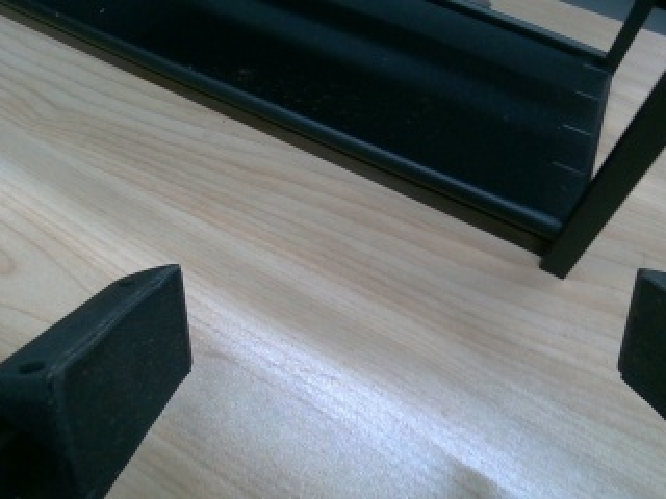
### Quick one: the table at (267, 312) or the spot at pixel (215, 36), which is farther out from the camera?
spot at pixel (215, 36)

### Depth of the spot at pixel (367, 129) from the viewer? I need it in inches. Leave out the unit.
10.1

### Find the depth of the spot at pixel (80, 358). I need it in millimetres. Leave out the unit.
63

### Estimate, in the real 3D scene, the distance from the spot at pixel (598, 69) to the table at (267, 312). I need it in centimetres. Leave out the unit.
35.0

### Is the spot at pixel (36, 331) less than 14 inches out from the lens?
yes

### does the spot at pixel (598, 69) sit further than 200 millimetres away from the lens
yes

